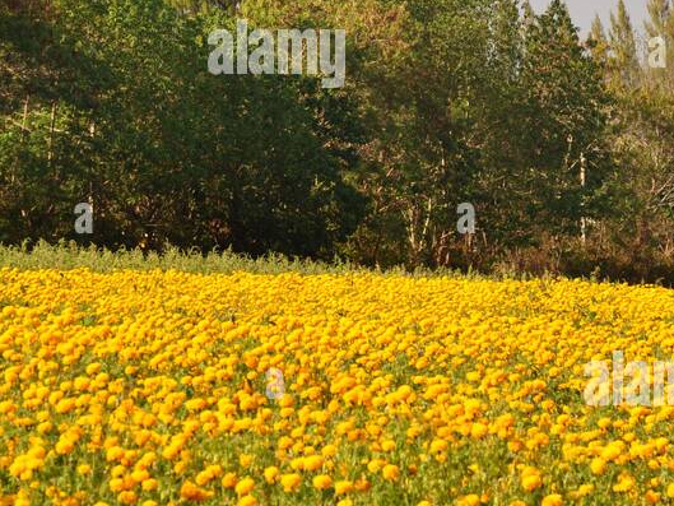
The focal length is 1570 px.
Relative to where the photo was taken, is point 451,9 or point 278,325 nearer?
point 278,325

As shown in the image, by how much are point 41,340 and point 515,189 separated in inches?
907

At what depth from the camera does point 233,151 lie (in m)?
29.5

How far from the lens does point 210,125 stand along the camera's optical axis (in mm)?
29320

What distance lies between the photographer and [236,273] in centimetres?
1887

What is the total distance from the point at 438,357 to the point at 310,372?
114cm

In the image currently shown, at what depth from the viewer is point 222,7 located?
48.6 m

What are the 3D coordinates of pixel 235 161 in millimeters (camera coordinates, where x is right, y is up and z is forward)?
(-1930, 1733, 29739)

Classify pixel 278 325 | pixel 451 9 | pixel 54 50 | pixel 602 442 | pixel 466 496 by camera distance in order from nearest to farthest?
pixel 466 496
pixel 602 442
pixel 278 325
pixel 54 50
pixel 451 9

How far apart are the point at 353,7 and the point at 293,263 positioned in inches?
450

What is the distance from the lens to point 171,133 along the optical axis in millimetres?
28466

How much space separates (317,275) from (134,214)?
38.7ft

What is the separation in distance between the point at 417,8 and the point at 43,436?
26.9 m

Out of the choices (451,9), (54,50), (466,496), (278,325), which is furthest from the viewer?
(451,9)

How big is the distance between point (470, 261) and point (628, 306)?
53.9 ft

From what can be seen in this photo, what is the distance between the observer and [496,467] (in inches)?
282

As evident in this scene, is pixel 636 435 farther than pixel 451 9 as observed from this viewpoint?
No

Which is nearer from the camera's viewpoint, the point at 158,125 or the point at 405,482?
the point at 405,482

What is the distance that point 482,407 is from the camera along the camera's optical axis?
7.87 m

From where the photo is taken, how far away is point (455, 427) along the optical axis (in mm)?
7304

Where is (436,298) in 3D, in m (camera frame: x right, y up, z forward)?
(0.92, -0.42, 14.75)

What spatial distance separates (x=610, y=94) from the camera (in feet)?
115

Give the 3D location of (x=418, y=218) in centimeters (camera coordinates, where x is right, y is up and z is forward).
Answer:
(166, 71, 3221)
